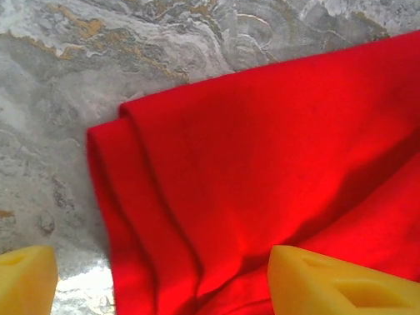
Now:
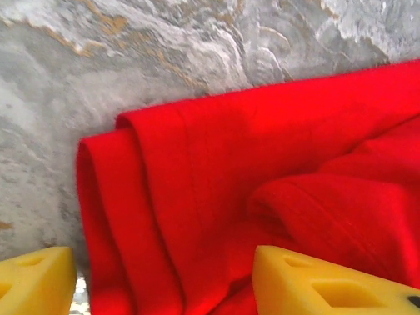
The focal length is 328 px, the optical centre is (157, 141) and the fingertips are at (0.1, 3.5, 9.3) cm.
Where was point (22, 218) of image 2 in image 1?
[21, 207]
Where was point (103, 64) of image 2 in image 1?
[83, 65]
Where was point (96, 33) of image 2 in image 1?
[74, 37]
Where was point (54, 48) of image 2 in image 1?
[37, 55]
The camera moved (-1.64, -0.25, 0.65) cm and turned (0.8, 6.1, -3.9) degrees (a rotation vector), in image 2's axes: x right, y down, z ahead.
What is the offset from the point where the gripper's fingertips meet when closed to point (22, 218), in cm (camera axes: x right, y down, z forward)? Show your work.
In image 1: (21, 207)
Lens distortion: small
Corrected for the turn = (21, 207) rotated by (-0.8, -6.1, 3.9) degrees = (-27, 204)
Shift in x = -27 − 22 = -49 px
Pixels from centre = -27 − 157 = -184 px
Depth = (focal length × move right − pixels from centre × move ahead) / shift = (328 × (-1.64) − (-184) × 0.65) / (-49) = (-537.92 − (-119.6)) / (-49) = -418.32 / (-49) = 8.5 cm
Right of the camera = (x − centre x) × depth / focal length = (22 − 157) × 8.5 / 328 = -3.5 cm
Down from the camera = (y − centre y) × depth / focal length = (218 − 141) × 8.5 / 328 = 2.0 cm
From the fingertips = (right, down, depth) − fingertips = (-3.5, 2.0, 8.5) − (0.1, 3.5, 9.3) = (-3.6, -1.5, -0.8) cm
Between the fingers? maybe
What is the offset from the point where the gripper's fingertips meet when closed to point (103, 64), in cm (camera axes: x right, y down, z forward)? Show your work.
In image 1: (83, 65)
Lens distortion: small
Corrected for the turn = (83, 65) rotated by (-0.8, -6.1, 3.9) degrees = (51, 61)
Shift in x = 51 − 103 = -52 px
Pixels from centre = 51 − 157 = -106 px
Depth = (focal length × move right − pixels from centre × move ahead) / shift = (328 × (-1.64) − (-106) × 0.65) / (-52) = (-537.92 − (-68.9)) / (-52) = -469.02 / (-52) = 9.0 cm
Right of the camera = (x − centre x) × depth / focal length = (103 − 157) × 9.0 / 328 = -1.5 cm
Down from the camera = (y − centre y) × depth / focal length = (64 − 141) × 9.0 / 328 = -2.1 cm
From the fingertips = (right, down, depth) − fingertips = (-1.5, -2.1, 9.0) − (0.1, 3.5, 9.3) = (-1.6, -5.6, -0.3) cm
Between the fingers? no
